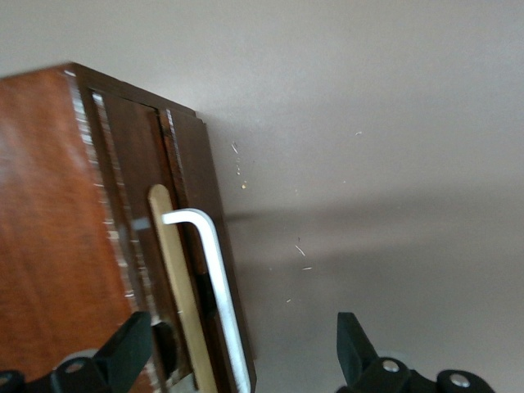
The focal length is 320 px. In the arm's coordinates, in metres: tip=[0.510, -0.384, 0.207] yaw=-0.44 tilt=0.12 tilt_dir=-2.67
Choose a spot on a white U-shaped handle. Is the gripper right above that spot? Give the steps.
White U-shaped handle: pixel (193, 216)
Spot straight below the gripper: (269, 219)
Gap right in the image ≈ -0.041 m
Gap up in the image ≈ 0.042 m
Image right, in the arm's axes = (cos(yaw), sin(yaw)) = (cos(-0.44), sin(-0.44)) = (0.905, -0.426)
Image up, in the arm's axes = (-sin(yaw), cos(yaw)) = (0.426, 0.905)
Move = gap right * image right + gap up * image up = -0.041 * (0.905, -0.426) + 0.042 * (0.426, 0.905) = (-0.019, 0.055) m
Target = tip + move = (0.510, -0.384) + (-0.019, 0.055) = (0.491, -0.329) m
Length of the move = sqrt((-0.019)^2 + 0.055^2) = 0.058 m
Lined up (within 0.02 m)? 0.058 >= 0.02, so no
